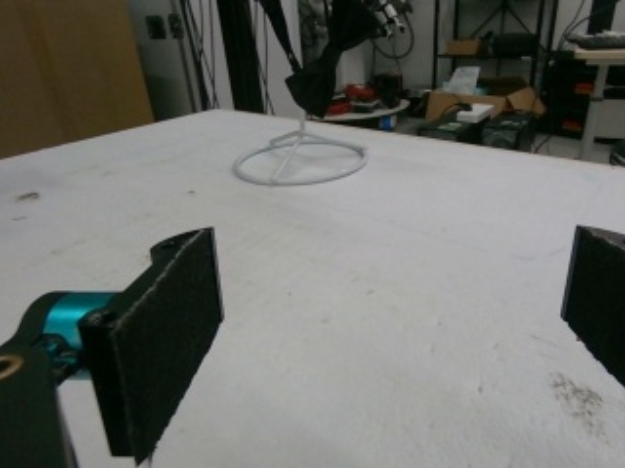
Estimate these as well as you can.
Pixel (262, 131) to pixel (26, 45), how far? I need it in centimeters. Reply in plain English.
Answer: The segment joining pixel (262, 131) and pixel (26, 45) has a length of 160.6 cm.
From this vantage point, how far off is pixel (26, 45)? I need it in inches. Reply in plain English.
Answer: In camera coordinates, pixel (26, 45) has a depth of 66.3 in.
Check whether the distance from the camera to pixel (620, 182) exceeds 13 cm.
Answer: Yep.
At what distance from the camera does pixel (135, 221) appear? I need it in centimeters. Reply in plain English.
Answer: In camera coordinates, pixel (135, 221) has a depth of 34.5 cm.
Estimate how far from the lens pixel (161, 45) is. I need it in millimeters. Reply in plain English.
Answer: From the viewpoint of this photo, pixel (161, 45) is 2315 mm away.
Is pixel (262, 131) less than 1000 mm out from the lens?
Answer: Yep.
